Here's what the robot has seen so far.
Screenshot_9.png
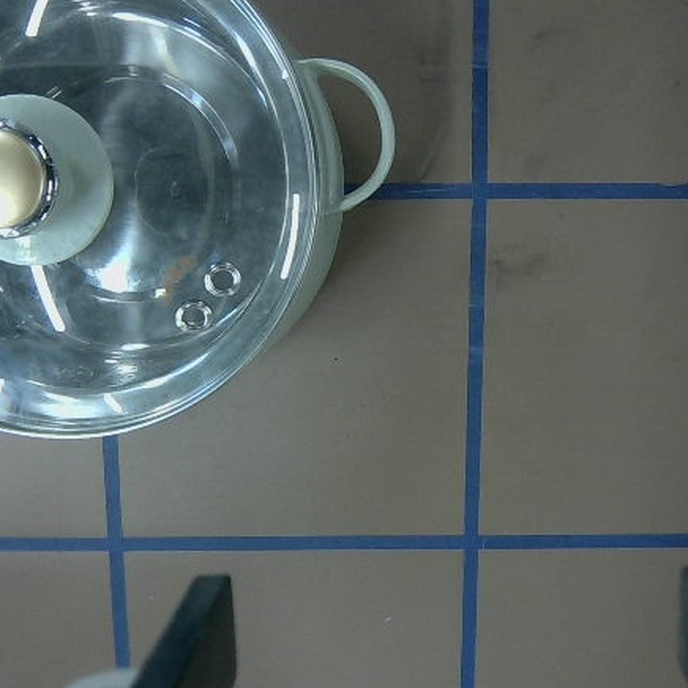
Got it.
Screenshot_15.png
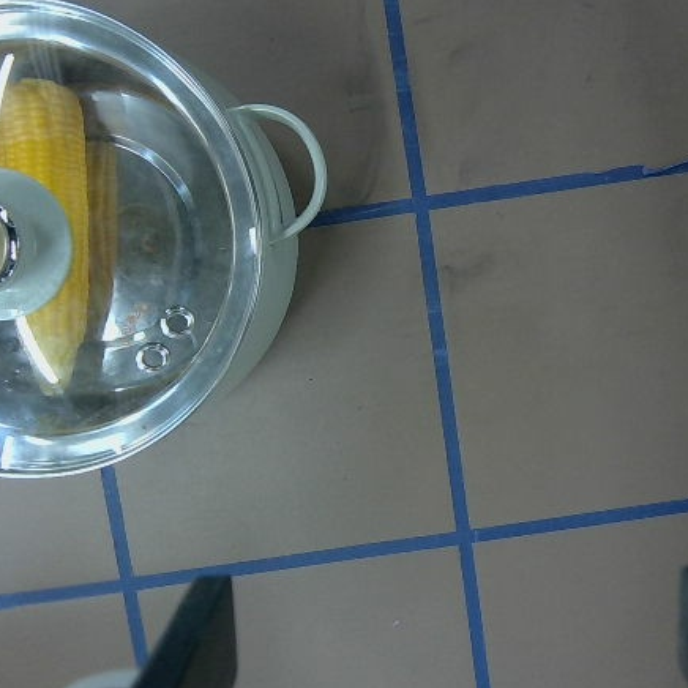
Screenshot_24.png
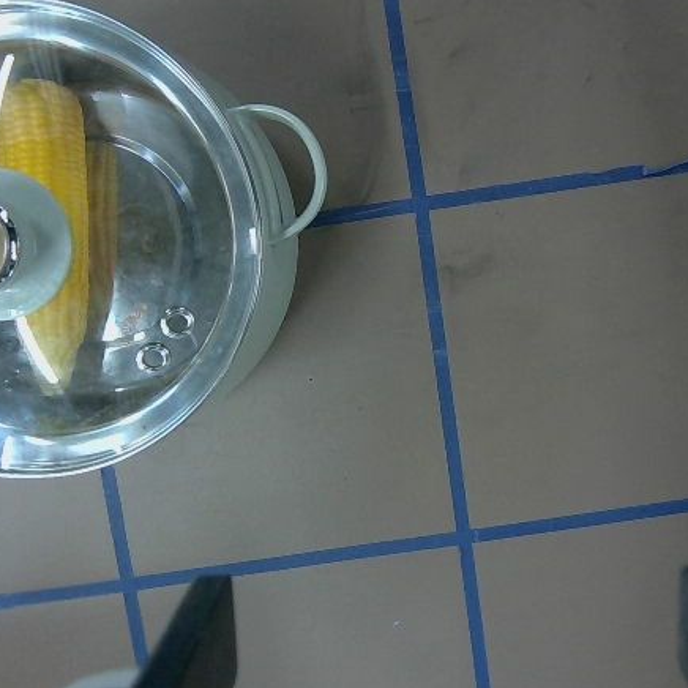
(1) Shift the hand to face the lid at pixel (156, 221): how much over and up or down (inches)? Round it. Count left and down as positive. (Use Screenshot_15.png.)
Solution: (+6, -3)
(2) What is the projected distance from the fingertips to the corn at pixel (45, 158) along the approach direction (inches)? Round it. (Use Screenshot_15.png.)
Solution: 10
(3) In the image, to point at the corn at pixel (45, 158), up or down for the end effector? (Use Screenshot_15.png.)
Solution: up
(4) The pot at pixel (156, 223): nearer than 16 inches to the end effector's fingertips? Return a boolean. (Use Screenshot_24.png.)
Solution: true
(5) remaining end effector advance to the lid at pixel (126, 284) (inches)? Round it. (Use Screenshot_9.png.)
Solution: 8
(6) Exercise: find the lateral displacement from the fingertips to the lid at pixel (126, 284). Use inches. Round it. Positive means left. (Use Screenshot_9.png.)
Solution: +6
